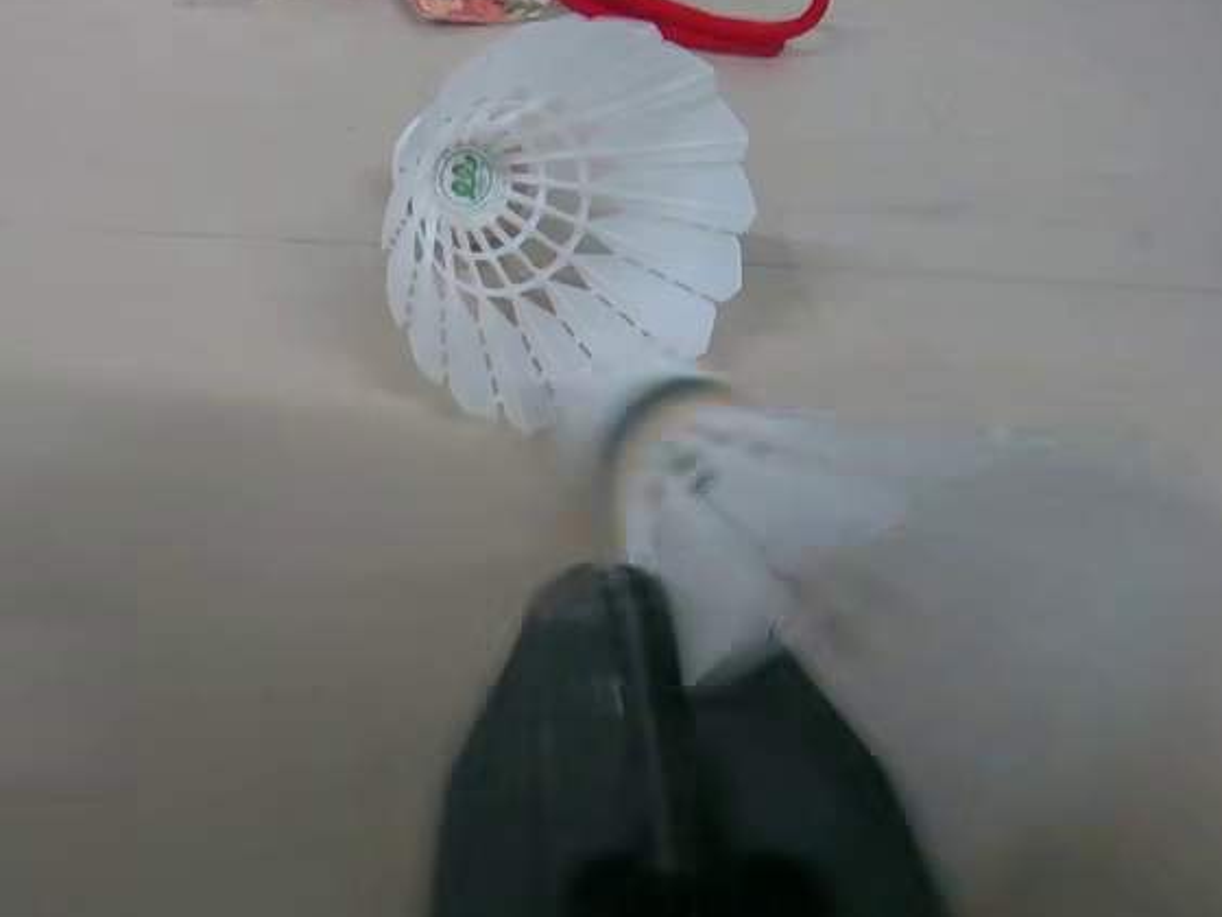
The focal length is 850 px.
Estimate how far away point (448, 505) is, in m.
0.127
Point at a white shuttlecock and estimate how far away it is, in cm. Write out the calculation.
Position in the image: (572, 204)
Edges: (386, 289), (745, 134)
Apparent size = √((745 - 386)² + (289 - 134)²) = 391 px
Actual size ≈ 6.9 cm
Distance from the camera = focal length · actual size / apparent size = 850 · 6.9 / 391 = 15.0 cm
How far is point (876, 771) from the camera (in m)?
0.063
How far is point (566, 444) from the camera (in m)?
0.133
